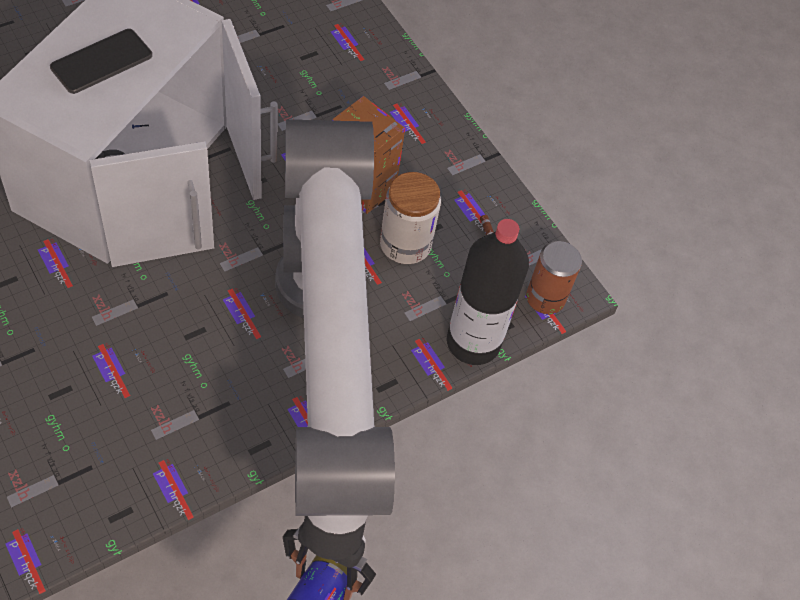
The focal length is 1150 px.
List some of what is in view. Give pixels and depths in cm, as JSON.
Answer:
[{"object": "can", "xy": [553, 277], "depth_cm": 177.0}, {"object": "jar", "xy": [410, 217], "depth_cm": 178.0}]

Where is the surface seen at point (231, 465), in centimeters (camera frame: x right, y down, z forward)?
(-24.6, 24.2, 167.3)

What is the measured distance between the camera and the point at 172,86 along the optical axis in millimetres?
1982

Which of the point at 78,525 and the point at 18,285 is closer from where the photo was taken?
the point at 78,525

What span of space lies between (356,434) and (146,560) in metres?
1.161

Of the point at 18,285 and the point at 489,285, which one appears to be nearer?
the point at 489,285

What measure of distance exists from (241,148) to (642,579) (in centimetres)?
123.7

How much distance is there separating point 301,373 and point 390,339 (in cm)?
15.3

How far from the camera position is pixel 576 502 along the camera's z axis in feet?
8.112

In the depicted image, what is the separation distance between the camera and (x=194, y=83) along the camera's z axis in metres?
1.941

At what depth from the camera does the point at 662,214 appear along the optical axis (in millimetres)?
2911

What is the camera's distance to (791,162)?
3.046 meters

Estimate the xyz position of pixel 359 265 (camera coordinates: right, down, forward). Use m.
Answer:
(-0.050, -0.042, 1.408)

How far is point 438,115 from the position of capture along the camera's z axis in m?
2.066

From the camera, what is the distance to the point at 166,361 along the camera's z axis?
1.752 m

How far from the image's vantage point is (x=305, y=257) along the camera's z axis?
141.1cm

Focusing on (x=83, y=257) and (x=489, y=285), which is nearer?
(x=489, y=285)

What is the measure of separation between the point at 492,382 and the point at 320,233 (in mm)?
1269
